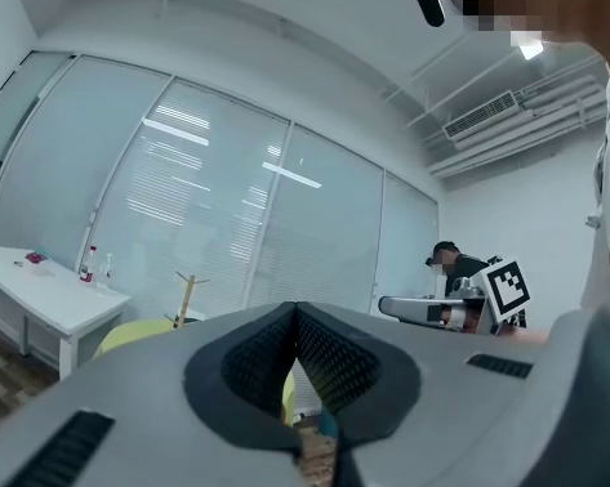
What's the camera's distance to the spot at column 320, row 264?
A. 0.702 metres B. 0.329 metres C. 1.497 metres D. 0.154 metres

C

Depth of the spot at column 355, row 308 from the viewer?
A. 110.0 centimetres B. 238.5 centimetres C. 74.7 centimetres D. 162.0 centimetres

D

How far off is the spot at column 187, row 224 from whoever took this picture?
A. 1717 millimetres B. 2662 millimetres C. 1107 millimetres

C

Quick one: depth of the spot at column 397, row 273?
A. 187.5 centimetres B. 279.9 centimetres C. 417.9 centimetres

A

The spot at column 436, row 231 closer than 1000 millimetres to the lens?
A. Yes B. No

B

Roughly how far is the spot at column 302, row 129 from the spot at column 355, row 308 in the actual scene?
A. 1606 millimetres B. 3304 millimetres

A

